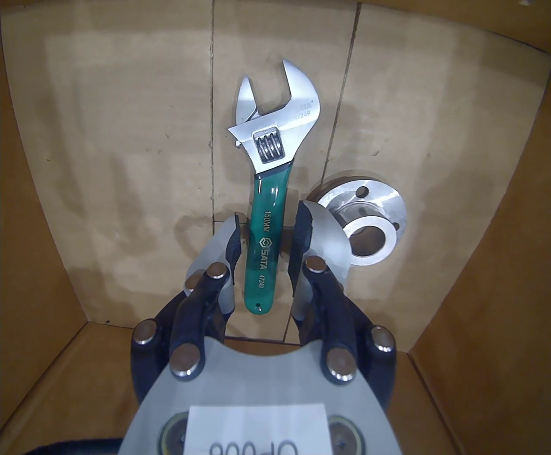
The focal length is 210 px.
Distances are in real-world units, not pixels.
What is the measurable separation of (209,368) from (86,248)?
0.462ft

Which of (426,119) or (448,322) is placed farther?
(448,322)

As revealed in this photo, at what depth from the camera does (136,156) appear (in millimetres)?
113

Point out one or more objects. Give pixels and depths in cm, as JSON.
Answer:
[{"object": "round metal flange", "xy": [380, 203], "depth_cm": 11.1}, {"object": "adjustable wrench", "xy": [271, 141], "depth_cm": 10.1}]

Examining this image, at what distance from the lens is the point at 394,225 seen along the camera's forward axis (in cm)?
11.7

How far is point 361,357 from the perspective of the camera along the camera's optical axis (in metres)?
0.064

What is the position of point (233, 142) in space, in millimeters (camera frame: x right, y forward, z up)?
(-17, 108, 42)

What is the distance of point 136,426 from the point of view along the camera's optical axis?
0.046 meters

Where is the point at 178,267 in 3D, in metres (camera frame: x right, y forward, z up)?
(-0.061, 0.147, -0.032)

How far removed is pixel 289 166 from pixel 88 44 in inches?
4.45

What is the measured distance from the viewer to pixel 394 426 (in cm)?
13.5

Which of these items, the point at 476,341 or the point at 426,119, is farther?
the point at 476,341

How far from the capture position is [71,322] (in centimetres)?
15.4

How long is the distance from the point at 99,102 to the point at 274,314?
0.576 feet

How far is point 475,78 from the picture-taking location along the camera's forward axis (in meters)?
0.087

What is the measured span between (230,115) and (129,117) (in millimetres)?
53

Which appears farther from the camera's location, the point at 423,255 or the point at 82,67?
the point at 423,255

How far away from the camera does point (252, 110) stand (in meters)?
0.097
